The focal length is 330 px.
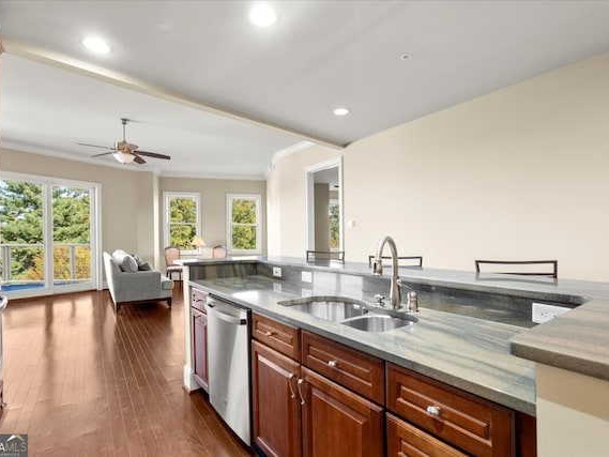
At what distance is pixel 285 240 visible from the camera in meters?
6.55

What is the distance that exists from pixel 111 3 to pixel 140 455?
265 cm

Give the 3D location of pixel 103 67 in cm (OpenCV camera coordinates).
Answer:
(-169, -135, 273)

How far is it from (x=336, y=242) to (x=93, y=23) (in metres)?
7.80

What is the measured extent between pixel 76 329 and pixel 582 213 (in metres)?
5.66

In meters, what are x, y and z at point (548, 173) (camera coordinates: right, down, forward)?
(2.29, -0.51, 3.10)

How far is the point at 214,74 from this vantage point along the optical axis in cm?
291

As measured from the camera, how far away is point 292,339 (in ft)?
4.86

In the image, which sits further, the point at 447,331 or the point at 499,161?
the point at 499,161

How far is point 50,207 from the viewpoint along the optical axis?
20.2 ft

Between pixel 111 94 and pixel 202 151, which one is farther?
pixel 202 151

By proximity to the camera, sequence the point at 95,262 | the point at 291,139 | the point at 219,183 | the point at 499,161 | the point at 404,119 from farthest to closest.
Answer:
1. the point at 219,183
2. the point at 95,262
3. the point at 291,139
4. the point at 404,119
5. the point at 499,161

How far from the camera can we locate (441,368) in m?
0.91

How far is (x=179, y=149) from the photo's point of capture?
20.2ft

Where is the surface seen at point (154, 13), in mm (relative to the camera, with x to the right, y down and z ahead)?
(-953, -1368, 2074)

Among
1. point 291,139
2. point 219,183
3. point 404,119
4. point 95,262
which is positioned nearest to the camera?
point 404,119

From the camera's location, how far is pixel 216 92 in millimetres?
3284

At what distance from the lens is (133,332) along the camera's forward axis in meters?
4.04

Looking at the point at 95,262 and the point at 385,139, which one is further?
the point at 95,262

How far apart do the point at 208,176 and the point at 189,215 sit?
1136 mm

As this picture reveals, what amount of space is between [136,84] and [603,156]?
409cm

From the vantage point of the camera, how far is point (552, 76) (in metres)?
3.02

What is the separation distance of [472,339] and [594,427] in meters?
0.63
